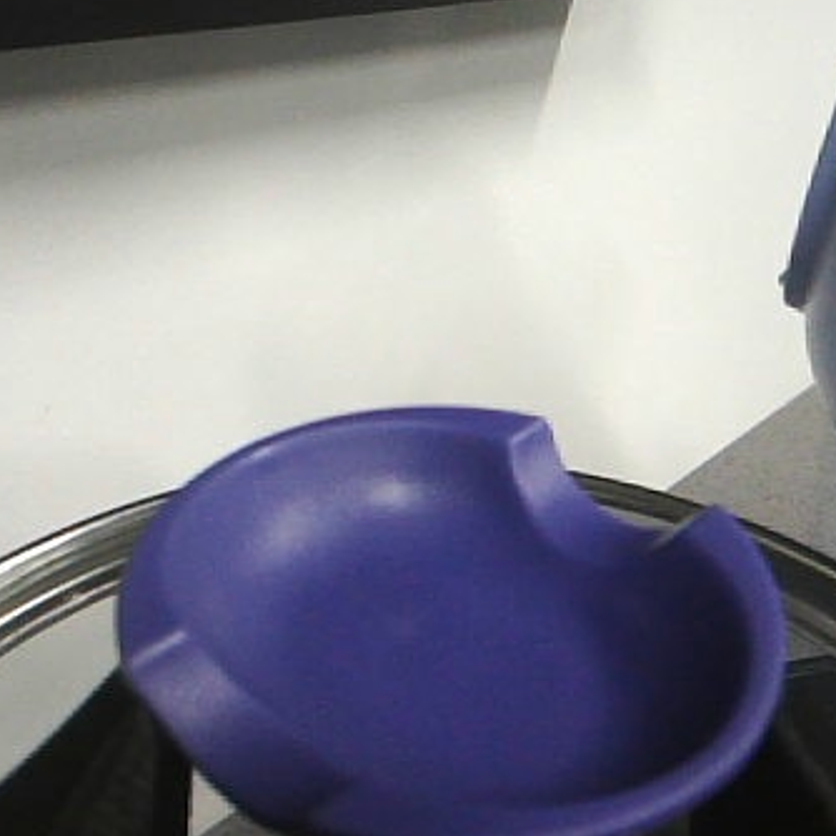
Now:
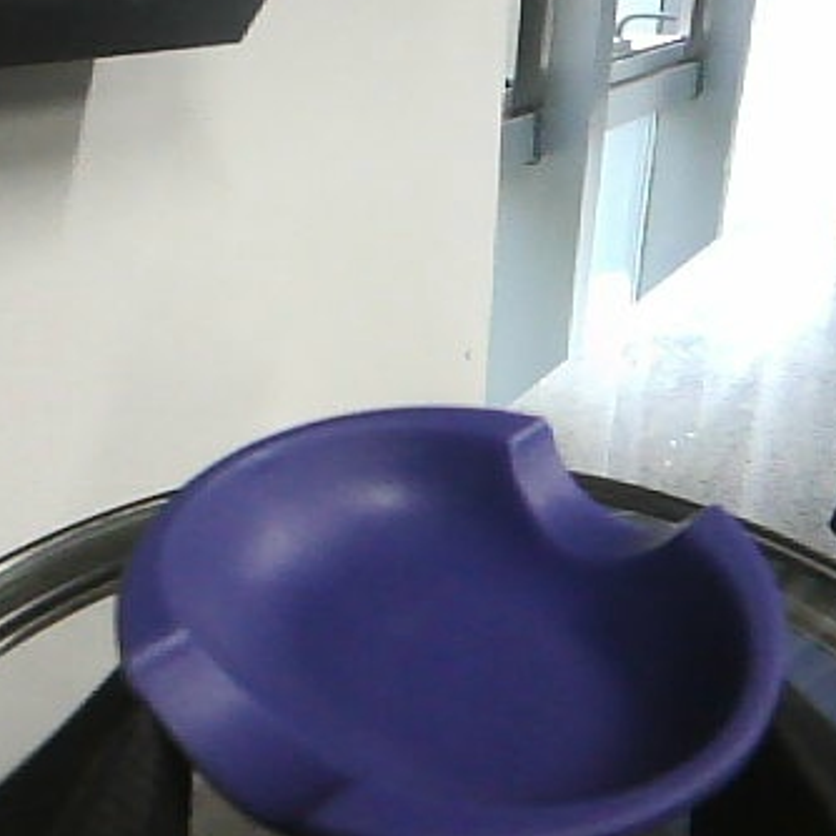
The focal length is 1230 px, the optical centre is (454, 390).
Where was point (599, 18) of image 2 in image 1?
out of view
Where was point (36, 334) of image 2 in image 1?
[504, 236]
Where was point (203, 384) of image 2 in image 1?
[616, 297]
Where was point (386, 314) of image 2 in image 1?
[765, 248]
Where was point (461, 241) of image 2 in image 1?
hidden
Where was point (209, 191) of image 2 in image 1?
[641, 119]
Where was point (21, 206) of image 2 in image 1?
[507, 122]
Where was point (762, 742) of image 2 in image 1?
on the gripper
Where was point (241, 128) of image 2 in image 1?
[673, 62]
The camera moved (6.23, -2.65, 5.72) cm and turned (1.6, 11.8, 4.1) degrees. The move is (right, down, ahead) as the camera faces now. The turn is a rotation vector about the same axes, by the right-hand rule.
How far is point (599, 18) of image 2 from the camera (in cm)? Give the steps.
Same point in image 1: out of view, so can't triangulate
Estimated depth ≈ 155.7 cm
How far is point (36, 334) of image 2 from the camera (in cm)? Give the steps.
Same point in image 1: (504, 236)
Lens distortion: small
Corrected for the turn = (504, 236) rotated by (-1.6, -11.8, -4.1) degrees = (239, 275)
Shift in x = 239 - 36 = 203 px
Pixels from centre = 239 - 454 = -215 px
Depth = (focal length * move right - pixels from centre * move ahead) / shift = (1230 * 6.23 - (-215) * 5.72) / 203 = (7662.9 - (-1229.8)) / 203 = 8892.7 / 203 = 43.8 cm
